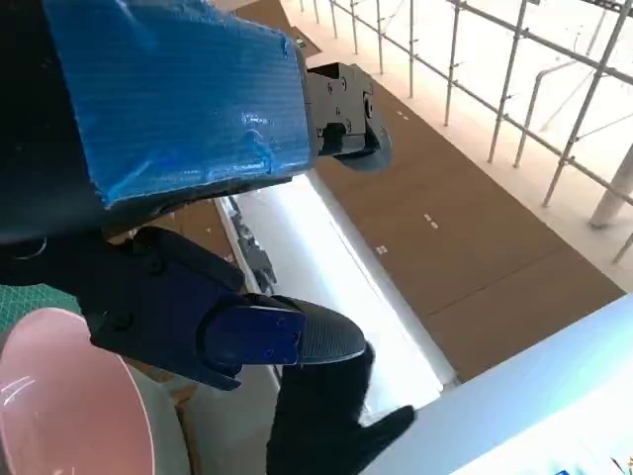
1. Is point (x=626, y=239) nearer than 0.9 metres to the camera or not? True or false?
false
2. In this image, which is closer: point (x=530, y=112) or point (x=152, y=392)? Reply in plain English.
Point (x=152, y=392) is closer to the camera.
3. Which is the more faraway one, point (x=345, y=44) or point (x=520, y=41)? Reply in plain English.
point (x=345, y=44)
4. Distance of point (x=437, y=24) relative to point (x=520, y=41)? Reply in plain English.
That's roughly 0.82 metres.
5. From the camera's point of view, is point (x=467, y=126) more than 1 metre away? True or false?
true
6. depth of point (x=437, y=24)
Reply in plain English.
Roughly 3.33 metres from the viewpoint.
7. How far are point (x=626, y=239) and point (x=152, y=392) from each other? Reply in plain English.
Approximately 2.69 metres.
